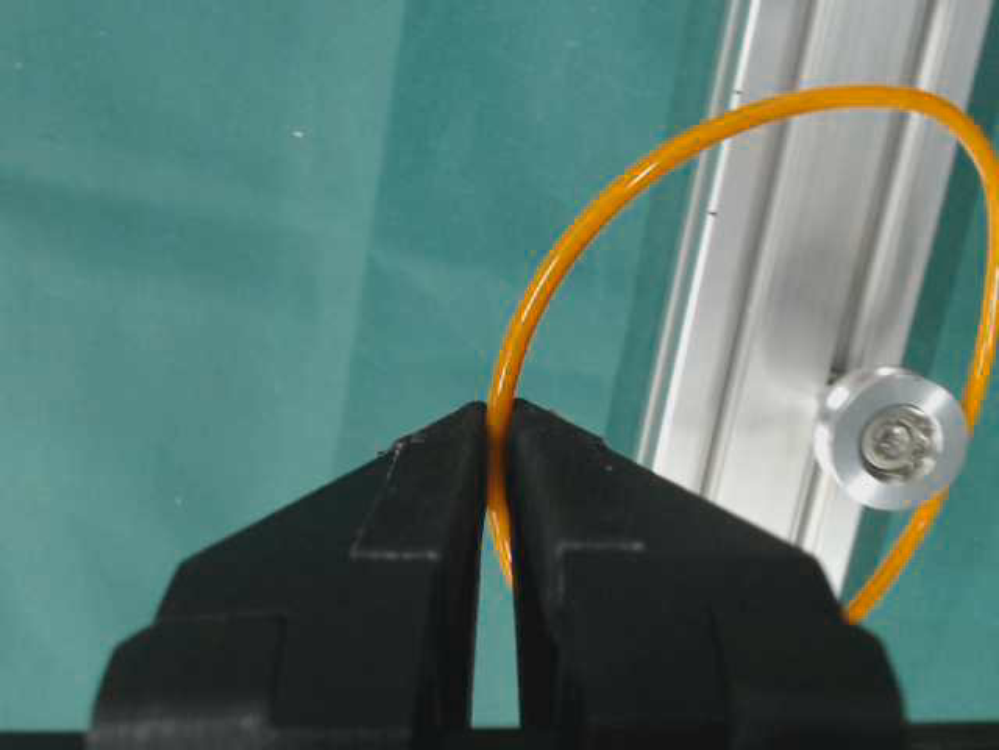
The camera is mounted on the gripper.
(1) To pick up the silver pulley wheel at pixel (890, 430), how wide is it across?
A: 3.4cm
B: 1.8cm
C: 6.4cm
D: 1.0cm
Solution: A: 3.4cm
